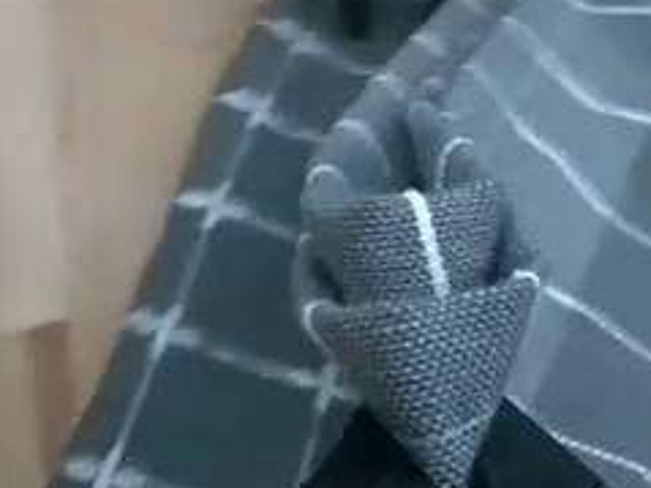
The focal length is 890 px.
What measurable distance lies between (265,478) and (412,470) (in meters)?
0.11

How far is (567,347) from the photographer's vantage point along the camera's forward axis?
0.17m

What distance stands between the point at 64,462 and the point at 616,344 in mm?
119

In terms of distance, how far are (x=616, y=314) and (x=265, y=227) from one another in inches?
3.26

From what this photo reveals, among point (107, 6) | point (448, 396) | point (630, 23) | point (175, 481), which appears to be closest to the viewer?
point (448, 396)

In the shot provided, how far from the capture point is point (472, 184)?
88 mm

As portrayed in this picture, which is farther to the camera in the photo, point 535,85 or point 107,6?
point 107,6

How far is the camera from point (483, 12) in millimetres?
225

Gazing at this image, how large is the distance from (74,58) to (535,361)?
6.27 inches

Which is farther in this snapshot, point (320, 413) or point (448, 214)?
point (320, 413)

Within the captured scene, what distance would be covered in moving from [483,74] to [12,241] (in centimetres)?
12.4

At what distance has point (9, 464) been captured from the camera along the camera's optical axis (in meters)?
0.19

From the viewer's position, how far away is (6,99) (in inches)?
9.79

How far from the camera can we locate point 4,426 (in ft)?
0.65

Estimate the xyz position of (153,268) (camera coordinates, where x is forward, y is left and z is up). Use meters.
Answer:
(0.214, 0.041, -0.006)

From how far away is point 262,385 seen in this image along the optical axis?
0.19 m

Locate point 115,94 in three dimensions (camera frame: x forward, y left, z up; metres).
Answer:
(0.247, 0.058, 0.041)

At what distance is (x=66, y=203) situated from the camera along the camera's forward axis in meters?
0.23

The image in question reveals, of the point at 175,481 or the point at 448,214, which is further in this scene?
the point at 175,481

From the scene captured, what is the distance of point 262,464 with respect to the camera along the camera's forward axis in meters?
0.18

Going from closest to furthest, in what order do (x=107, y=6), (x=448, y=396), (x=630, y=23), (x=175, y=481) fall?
(x=448, y=396), (x=175, y=481), (x=630, y=23), (x=107, y=6)

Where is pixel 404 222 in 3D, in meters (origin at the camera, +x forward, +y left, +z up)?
(0.086, -0.008, 0.002)

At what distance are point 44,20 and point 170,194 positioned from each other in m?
0.08
